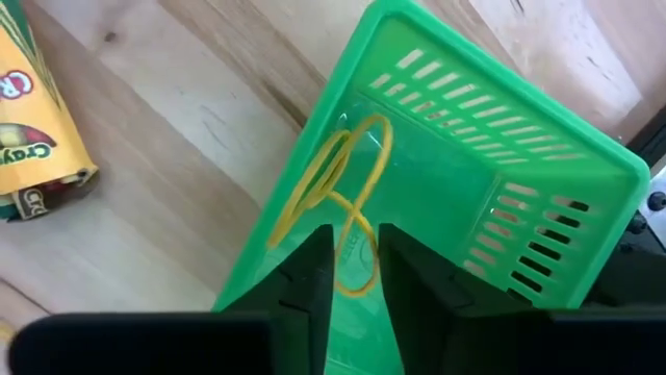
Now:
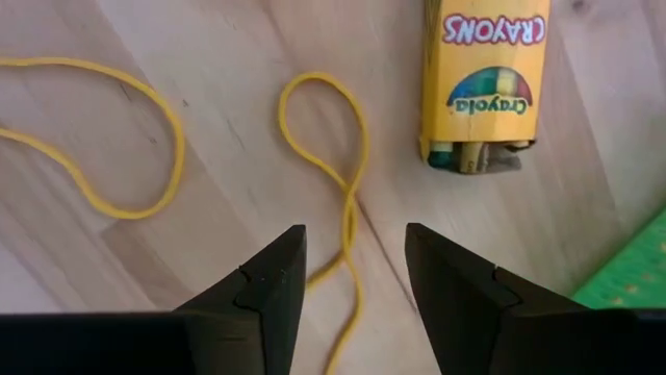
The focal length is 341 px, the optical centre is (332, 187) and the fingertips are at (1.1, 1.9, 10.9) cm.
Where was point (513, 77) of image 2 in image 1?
[15, 129]
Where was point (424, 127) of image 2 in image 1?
out of view
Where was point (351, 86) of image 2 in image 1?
out of view
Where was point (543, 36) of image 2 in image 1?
[33, 85]
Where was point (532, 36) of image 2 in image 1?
[17, 90]
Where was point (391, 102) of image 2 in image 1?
out of view
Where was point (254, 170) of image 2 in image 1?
out of view
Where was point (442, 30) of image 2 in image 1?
out of view
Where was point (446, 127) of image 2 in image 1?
out of view
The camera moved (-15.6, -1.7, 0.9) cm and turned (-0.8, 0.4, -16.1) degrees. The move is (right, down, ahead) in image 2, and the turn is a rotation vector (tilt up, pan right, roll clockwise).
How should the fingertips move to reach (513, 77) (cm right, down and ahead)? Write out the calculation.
In image 1: (15, 129)
Lens distortion: small
With the camera's turn undone = (15, 129) rotated by (0.8, -0.4, 16.1) degrees = (39, 37)
Disparity in x = 39 - 513 = -474 px
Pixels from centre = 39 - 332 = -293 px
Depth = (focal length * move right - pixels from centre * move ahead) / disparity = (341 * (-15.6) - (-293) * 0.9) / (-474) = (-5319.6 - (-263.7)) / (-474) = -5055.9 / (-474) = 10.7 cm
Right of the camera = (x - centre x) * depth / focal length = (513 - 332) * 10.7 / 341 = 5.7 cm
Down from the camera = (y - centre y) * depth / focal length = (77 - 187) * 10.7 / 341 = -3.5 cm
Offset = (right, down, depth) - fingertips = (5.7, -3.5, 10.7) - (1.1, 1.9, 10.9) = (4.6, -5.4, -0.2) cm
If I closed now, would that point be between the fingertips? no
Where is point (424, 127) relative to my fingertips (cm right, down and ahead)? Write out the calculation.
In image 1: out of view, so can't triangulate
Depth by eye ~ 11.5 cm
Right of the camera = (x - centre x) * depth / focal length = (424 - 332) * 11.5 / 341 = 3.1 cm
Down from the camera = (y - centre y) * depth / focal length = (127 - 187) * 11.5 / 341 = -2.0 cm
Offset = (right, down, depth) - fingertips = (3.1, -2.0, 11.5) - (1.1, 1.9, 10.9) = (2.0, -3.9, 0.6) cm
If I closed now, would that point be between the fingertips? no
